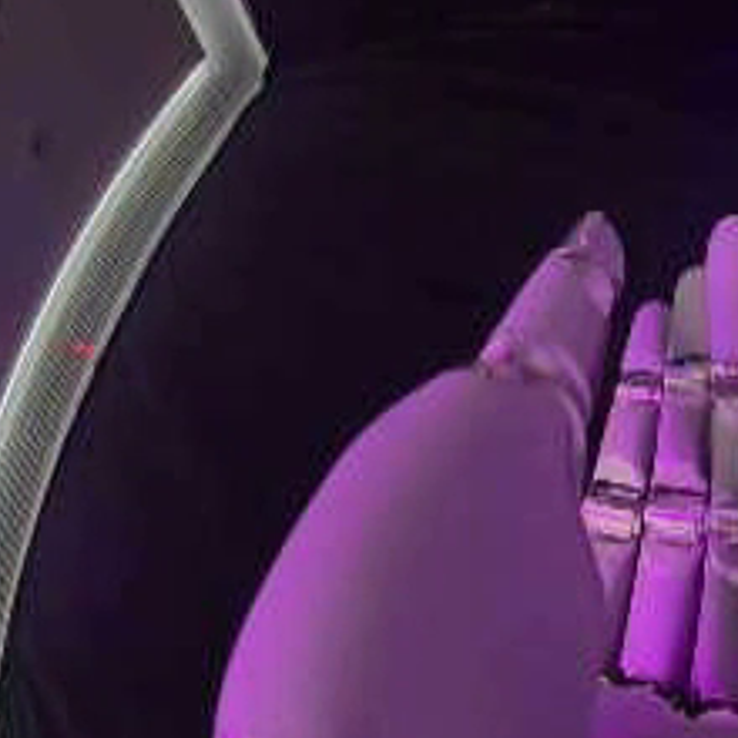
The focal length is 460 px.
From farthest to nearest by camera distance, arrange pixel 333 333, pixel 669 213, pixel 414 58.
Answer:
1. pixel 414 58
2. pixel 333 333
3. pixel 669 213

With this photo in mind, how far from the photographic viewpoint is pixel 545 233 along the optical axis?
0.957m

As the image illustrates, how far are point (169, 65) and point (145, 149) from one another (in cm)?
30.6

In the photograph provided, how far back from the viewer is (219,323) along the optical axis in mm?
1318

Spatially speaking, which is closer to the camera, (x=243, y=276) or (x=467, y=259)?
(x=467, y=259)

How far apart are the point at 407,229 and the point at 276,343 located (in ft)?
1.314

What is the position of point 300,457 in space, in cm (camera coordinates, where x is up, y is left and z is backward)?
(-15.1, 15.3, -99.8)

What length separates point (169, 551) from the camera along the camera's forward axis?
1076 mm

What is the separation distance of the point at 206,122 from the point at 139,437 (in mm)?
1117

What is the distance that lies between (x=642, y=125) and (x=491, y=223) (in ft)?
1.564

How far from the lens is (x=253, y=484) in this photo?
40.48 inches

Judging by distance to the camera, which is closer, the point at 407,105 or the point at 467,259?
the point at 467,259

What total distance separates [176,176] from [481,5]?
1267 mm

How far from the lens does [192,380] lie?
1.272m

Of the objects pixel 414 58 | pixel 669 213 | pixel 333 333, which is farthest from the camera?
pixel 414 58

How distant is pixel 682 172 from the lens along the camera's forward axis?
34.09 inches

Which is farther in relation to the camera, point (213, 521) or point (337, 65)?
point (337, 65)

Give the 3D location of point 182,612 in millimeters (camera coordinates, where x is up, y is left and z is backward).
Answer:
(-430, 459, -993)

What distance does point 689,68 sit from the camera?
0.966m

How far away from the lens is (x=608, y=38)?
1.164m

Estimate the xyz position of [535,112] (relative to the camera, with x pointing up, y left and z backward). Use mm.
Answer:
(595, -432, -1152)

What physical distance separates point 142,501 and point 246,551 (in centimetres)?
41.8

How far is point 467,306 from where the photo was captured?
966 millimetres
